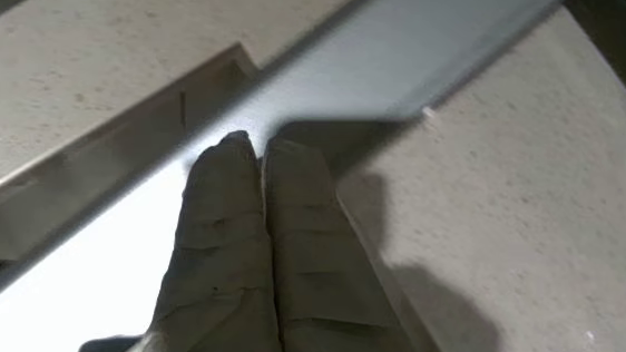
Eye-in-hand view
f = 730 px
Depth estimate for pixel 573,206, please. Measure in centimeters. Estimated at 48.7 cm.
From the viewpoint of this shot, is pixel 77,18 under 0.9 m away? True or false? true
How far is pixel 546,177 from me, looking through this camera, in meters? The camera is 0.484 m from pixel 546,177.
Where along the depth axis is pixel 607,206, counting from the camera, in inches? That's 19.3 in.
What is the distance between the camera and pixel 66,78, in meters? 0.450 m or so.
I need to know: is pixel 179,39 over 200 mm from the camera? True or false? true
